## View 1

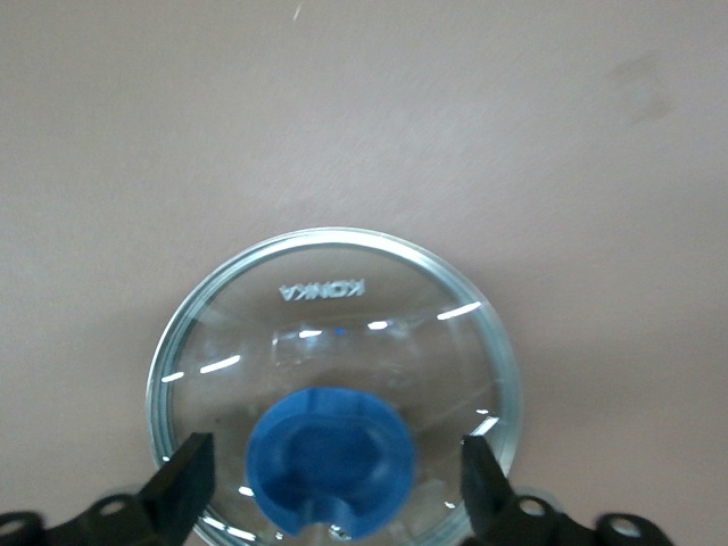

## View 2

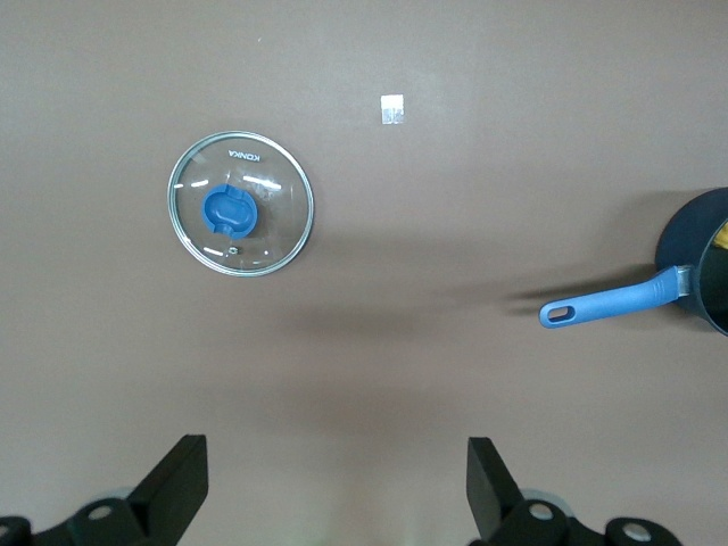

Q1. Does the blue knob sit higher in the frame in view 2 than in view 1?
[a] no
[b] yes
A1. b

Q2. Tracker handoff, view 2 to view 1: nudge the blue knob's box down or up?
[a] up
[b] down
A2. b

